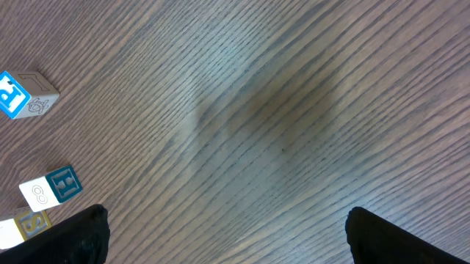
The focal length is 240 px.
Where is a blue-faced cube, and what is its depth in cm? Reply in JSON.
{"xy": [28, 94], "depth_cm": 20.3}
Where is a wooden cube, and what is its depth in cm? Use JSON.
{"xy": [23, 223], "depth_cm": 23.9}
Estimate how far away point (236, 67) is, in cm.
20.4
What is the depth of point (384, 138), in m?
0.202
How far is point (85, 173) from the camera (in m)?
0.244
